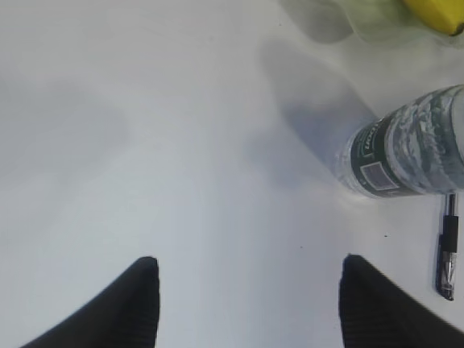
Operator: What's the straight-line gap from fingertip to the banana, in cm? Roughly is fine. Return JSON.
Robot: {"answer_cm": 27}
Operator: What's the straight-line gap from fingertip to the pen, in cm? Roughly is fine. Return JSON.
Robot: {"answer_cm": 27}
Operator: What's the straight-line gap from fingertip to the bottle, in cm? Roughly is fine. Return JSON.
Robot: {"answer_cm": 14}
